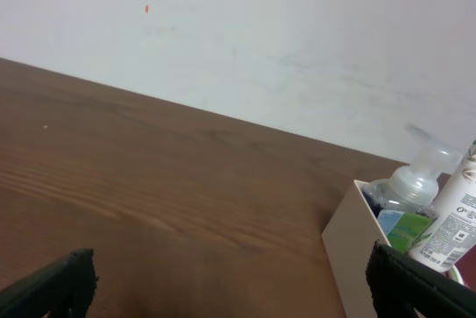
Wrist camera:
Input: Are my finger tips less than 20 centimeters off from the bottle @ <469, 204>? (Y/N)
Output: N
